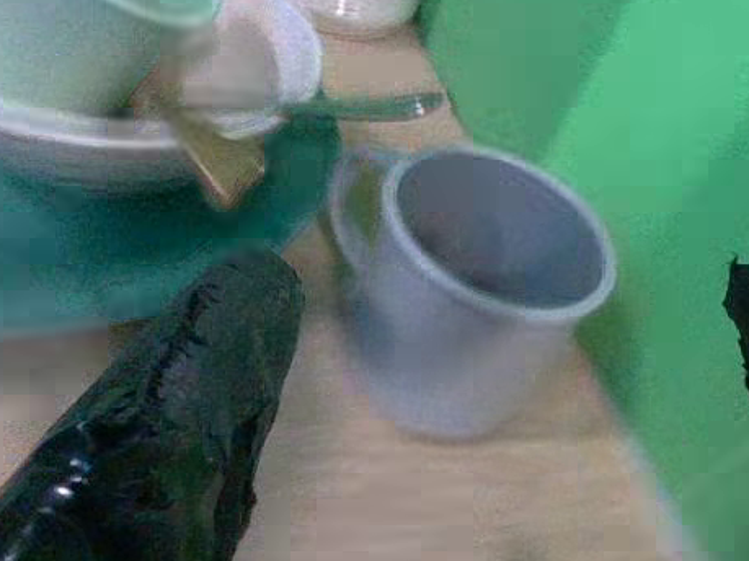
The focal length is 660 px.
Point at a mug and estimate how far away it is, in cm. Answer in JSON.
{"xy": [441, 367], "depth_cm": 20.8}
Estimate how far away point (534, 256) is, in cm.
24.1
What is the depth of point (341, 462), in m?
0.217
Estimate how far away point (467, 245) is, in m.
0.244
